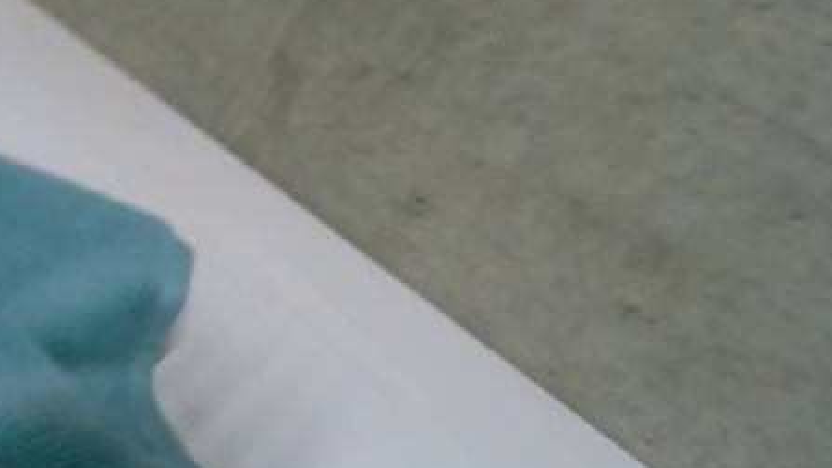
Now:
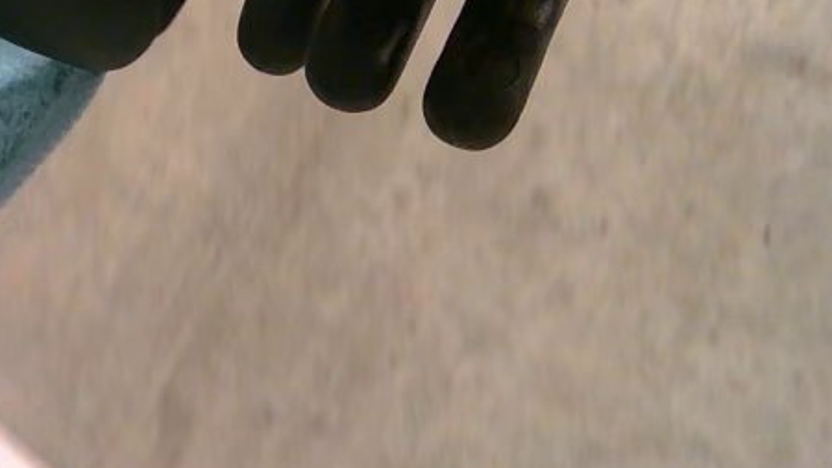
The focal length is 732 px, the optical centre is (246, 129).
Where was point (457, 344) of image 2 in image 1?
[533, 10]
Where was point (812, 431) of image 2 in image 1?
[829, 77]
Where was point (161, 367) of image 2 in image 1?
[273, 31]
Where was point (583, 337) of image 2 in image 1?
[646, 3]
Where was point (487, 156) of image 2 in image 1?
out of view
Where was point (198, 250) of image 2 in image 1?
out of view
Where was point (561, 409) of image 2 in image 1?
[616, 62]
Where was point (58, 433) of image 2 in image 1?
[187, 86]
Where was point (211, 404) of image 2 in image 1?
[316, 60]
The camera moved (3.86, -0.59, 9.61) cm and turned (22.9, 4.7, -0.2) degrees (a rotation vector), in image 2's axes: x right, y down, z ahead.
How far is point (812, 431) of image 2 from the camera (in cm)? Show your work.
Match in image 1: (829, 77)
Lens distortion: too large to triangulate
Depth ≈ 45.6 cm
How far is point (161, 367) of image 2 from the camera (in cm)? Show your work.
Match in image 1: (273, 31)
Lens distortion: small
With the camera's turn undone = (273, 31) rotated by (-22.9, -4.7, 0.2) degrees = (212, 329)
Parallax in x = 212 - 161 = 51 px
Pixels from centre = 212 - 246 = -34 px
Depth = (focal length × move right - pixels from centre × move ahead) / parallax = (732 × 3.86 - (-34) × 9.61) / 51 = (2825.52 - (-326.74)) / 51 = 3152.26 / 51 = 61.8 cm
